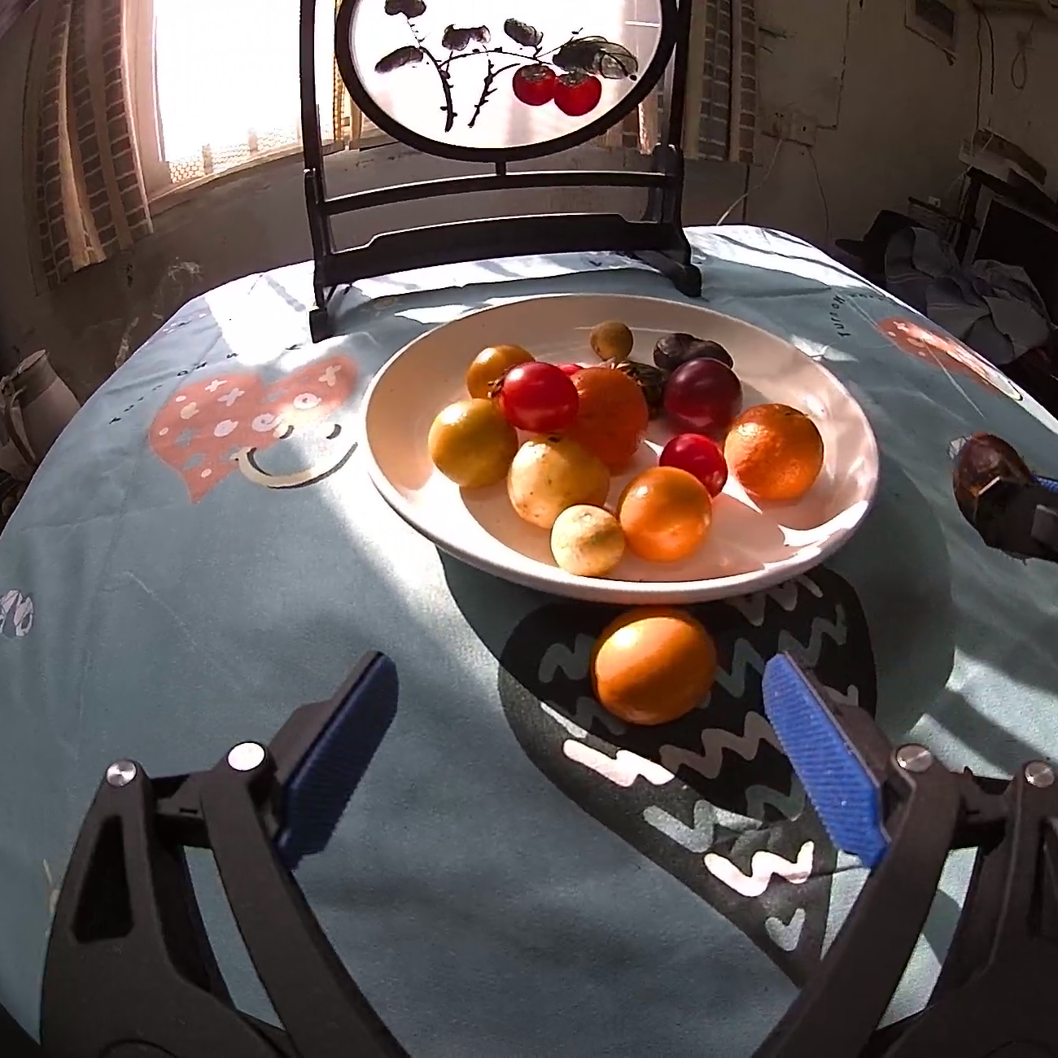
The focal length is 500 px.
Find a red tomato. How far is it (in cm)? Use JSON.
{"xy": [540, 398], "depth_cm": 19.0}
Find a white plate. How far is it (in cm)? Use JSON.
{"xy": [758, 545], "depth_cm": 19.7}
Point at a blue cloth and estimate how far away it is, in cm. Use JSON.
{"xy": [504, 898], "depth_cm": 11.0}
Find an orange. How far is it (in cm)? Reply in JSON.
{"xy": [771, 446], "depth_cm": 19.6}
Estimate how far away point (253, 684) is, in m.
0.148
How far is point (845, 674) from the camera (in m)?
0.166
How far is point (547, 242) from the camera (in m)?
0.432
